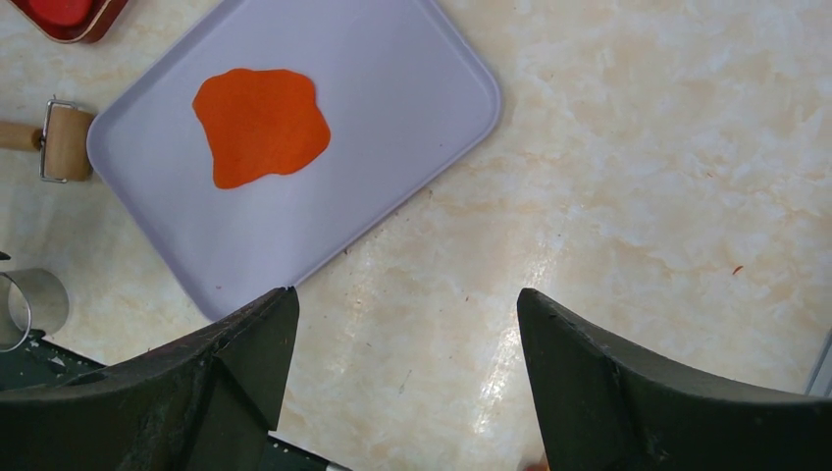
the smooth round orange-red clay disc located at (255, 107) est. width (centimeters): 10.0
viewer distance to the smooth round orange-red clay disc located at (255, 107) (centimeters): 35.1
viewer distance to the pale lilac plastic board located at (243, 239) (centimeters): 36.2
